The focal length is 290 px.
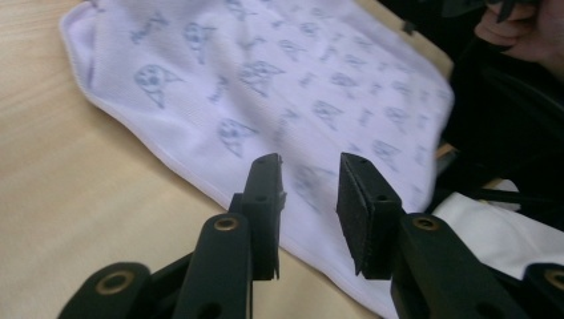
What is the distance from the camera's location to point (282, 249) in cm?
16.6

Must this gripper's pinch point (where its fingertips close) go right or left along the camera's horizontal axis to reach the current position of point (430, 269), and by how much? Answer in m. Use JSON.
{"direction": "right", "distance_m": 0.019}

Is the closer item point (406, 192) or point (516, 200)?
point (406, 192)

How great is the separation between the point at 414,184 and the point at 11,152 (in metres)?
0.263

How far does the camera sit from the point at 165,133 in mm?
167

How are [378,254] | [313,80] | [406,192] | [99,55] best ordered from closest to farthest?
[378,254] → [99,55] → [406,192] → [313,80]

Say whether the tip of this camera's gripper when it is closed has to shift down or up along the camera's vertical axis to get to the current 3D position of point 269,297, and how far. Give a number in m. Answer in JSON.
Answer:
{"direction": "down", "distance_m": 0.063}

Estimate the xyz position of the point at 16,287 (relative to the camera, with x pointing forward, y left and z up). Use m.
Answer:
(0.111, 0.103, -0.050)

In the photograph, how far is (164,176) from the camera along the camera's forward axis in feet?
0.524

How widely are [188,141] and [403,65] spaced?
296 millimetres

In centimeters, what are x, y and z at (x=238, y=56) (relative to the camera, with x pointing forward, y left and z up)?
(22.7, 3.4, 8.1)

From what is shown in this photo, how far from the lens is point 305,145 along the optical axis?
0.682 ft

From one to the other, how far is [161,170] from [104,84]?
0.063 m

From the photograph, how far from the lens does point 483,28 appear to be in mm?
311

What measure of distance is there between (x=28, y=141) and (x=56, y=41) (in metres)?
0.076

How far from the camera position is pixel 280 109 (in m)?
0.218

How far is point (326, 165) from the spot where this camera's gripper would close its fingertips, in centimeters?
9.4

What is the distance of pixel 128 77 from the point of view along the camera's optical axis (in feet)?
0.581

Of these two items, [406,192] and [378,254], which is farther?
[406,192]

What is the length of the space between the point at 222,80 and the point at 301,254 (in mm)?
134

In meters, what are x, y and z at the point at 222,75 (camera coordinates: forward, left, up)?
(0.215, 0.044, 0.063)

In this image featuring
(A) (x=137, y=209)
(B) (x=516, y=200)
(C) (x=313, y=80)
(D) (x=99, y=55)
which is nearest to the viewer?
(A) (x=137, y=209)

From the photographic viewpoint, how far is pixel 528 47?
304mm

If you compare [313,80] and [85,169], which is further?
[313,80]

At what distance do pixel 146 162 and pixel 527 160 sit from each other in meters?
0.509

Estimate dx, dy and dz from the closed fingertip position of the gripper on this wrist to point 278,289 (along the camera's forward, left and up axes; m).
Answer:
(0.038, 0.011, -0.061)

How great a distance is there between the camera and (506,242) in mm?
290
